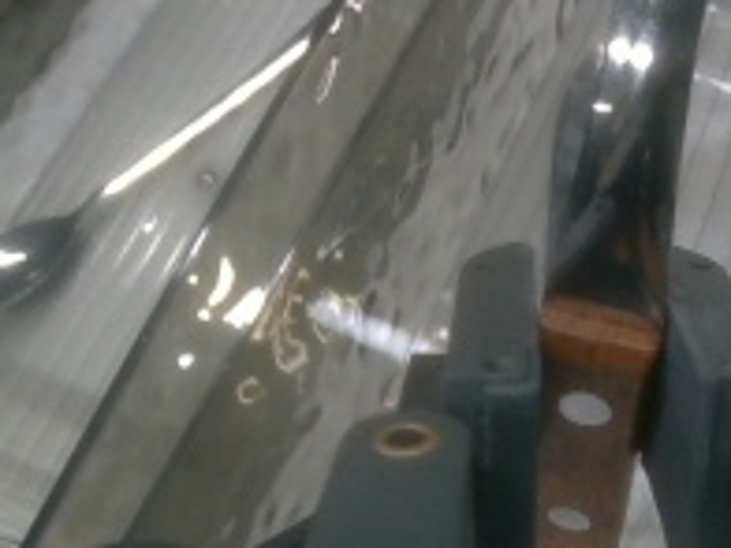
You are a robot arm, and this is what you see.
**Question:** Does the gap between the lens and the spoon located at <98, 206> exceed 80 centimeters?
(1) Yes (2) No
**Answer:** (2) No

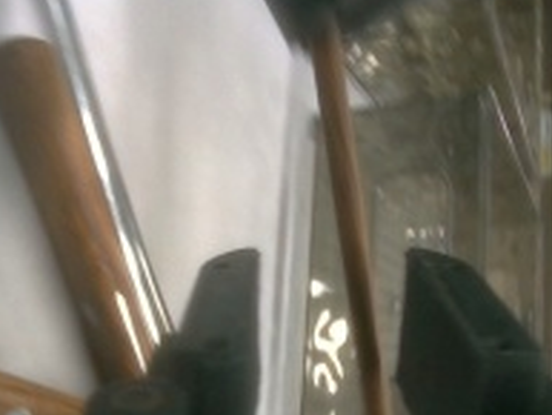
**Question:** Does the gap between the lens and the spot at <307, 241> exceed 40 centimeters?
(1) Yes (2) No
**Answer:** (2) No

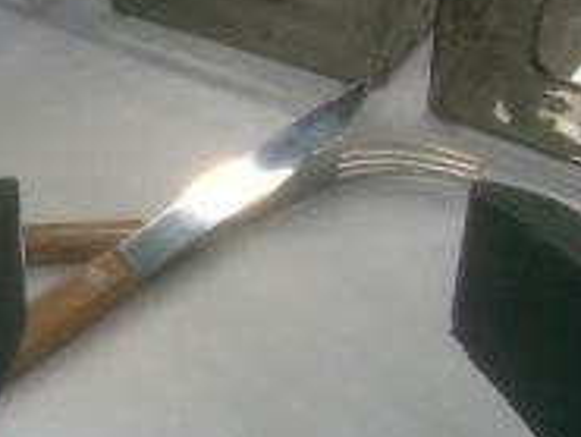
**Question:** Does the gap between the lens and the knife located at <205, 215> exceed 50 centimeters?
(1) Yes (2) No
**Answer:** (2) No

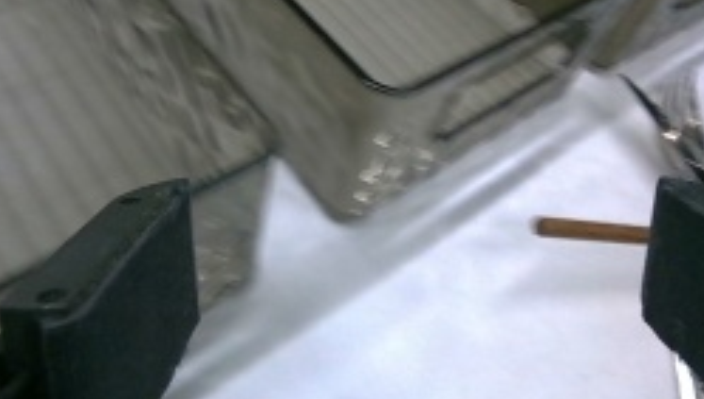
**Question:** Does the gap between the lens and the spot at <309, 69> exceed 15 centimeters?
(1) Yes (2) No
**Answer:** (1) Yes

